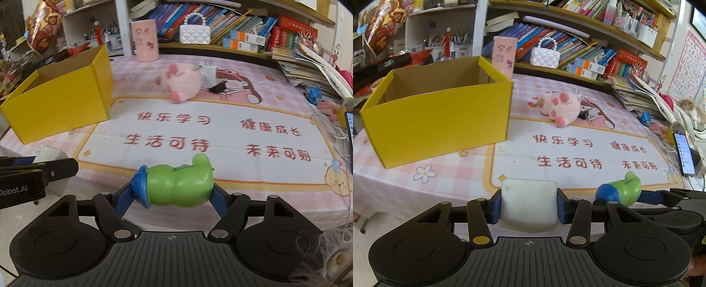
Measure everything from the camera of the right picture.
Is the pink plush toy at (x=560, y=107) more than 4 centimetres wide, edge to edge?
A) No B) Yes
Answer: B
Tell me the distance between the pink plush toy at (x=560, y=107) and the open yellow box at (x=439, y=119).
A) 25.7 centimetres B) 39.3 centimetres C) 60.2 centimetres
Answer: A
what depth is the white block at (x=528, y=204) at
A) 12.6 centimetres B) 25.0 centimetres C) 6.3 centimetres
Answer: A
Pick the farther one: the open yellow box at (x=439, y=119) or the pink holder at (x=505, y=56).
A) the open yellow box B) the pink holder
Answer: B
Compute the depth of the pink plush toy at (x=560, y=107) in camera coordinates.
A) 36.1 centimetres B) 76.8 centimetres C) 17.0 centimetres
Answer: A
